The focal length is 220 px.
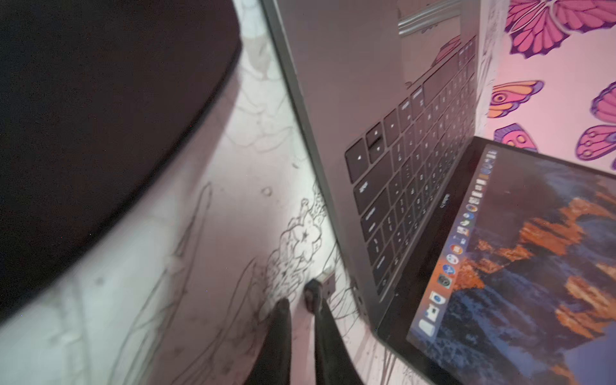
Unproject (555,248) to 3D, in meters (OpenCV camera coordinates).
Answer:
(0.212, 0.046, 0.180)

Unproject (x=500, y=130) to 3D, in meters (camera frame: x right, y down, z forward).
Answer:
(0.394, -0.107, 0.427)

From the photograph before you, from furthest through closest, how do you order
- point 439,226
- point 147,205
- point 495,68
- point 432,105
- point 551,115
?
point 495,68 → point 551,115 → point 439,226 → point 432,105 → point 147,205

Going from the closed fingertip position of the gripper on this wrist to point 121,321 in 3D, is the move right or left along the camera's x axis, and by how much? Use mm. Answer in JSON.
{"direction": "left", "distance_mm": 48}

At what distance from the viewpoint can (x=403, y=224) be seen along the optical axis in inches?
6.36

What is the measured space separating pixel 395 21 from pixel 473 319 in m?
0.186

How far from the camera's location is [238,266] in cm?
7.9

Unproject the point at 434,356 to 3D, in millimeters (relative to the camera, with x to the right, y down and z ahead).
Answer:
(84, 100, 138)

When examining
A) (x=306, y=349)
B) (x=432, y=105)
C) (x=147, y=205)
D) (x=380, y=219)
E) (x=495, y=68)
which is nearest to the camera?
(x=147, y=205)

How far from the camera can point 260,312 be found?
3.49 inches

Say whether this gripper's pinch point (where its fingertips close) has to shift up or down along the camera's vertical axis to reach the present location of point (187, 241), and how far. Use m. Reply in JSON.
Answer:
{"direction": "up", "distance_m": 0.036}

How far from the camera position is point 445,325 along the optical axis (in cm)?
14.9

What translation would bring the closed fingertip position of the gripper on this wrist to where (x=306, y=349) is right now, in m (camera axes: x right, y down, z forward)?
(0.001, 0.027, 0.017)

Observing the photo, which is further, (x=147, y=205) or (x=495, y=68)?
(x=495, y=68)

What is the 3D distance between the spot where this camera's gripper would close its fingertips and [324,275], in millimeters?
25

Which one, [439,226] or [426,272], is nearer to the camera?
[426,272]

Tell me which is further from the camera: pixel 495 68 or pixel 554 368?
pixel 495 68

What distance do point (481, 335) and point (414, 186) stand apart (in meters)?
0.101

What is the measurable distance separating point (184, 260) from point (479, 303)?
0.196m

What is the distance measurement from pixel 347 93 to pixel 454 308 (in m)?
0.161

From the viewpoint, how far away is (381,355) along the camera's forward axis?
188mm

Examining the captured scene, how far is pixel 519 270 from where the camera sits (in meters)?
0.170

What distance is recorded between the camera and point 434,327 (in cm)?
14.9

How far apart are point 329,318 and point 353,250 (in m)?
0.043

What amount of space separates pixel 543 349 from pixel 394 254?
100 mm

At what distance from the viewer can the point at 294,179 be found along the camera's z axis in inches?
3.65

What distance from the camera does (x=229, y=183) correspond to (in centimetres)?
7.3
